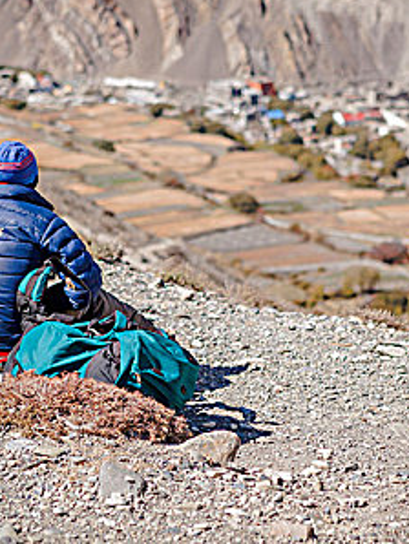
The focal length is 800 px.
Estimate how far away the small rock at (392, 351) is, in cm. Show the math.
Edge pixels: (375, 349), (406, 353)
Real span ≈ 27.8 cm
Span in the image = √((406 − 375)² + (353 − 349)²) = 31 px
Distance = focal length × real span / span in the image = 800 × 27.8 / 31 = 717.4 cm
